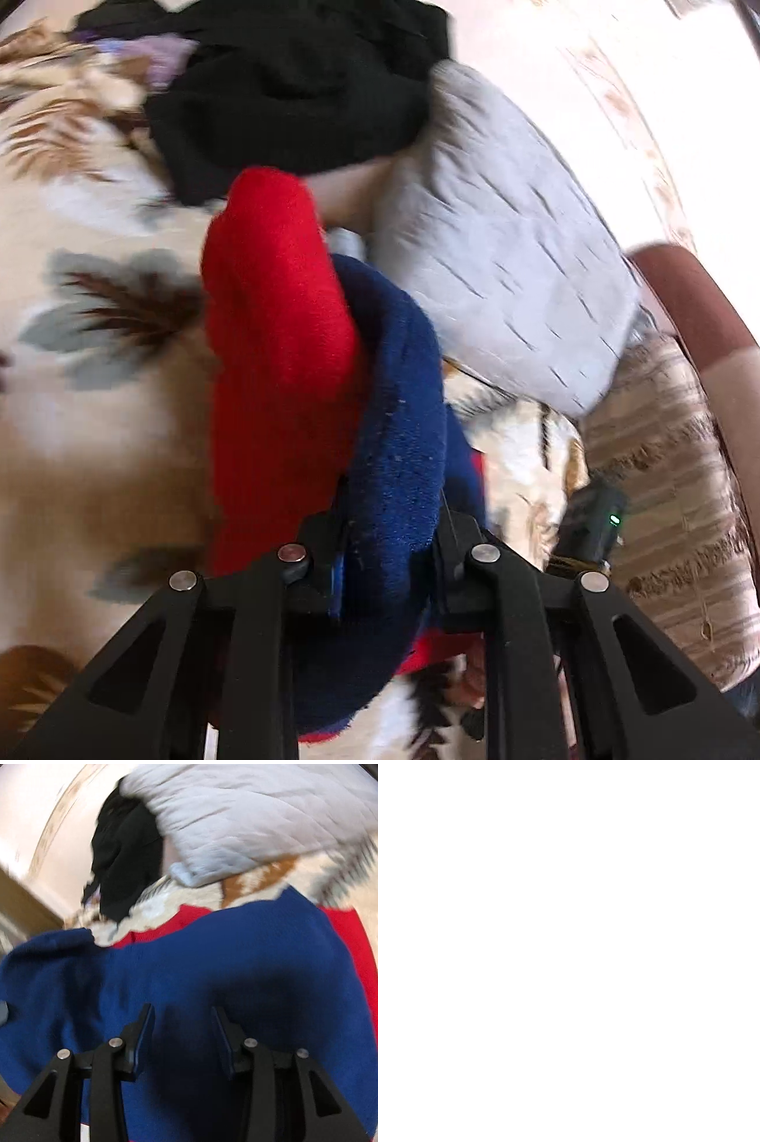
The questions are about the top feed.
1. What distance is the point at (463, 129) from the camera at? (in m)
0.335 m
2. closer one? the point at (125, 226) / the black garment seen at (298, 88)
The point at (125, 226)
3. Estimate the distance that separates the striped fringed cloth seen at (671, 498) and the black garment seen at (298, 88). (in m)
0.853 m
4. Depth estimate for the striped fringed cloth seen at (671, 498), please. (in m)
0.476 m
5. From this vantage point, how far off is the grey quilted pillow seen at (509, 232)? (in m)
0.404 m
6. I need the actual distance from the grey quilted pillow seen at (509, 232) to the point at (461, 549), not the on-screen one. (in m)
0.418 m
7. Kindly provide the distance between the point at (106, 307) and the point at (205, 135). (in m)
0.235 m
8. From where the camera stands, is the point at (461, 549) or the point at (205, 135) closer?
The point at (461, 549)
